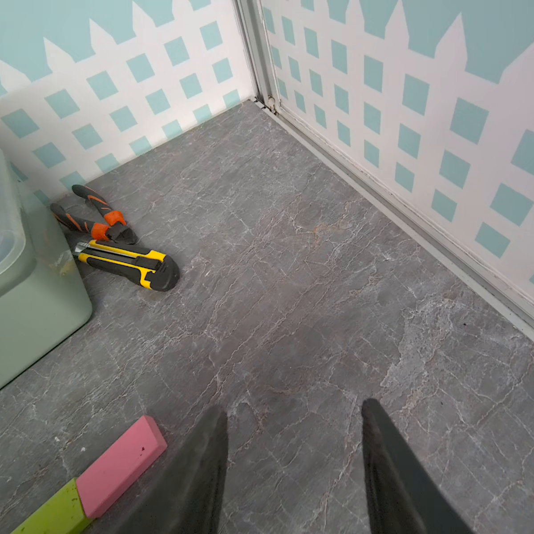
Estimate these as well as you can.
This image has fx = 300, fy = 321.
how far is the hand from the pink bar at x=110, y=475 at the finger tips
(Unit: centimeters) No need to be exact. 21
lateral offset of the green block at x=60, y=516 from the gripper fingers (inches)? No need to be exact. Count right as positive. -7
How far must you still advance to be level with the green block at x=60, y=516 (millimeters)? 50
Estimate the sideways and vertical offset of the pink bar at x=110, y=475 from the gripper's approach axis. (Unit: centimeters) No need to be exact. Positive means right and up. -14, -15
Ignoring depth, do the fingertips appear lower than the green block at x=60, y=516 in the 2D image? no
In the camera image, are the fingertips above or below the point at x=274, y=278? below
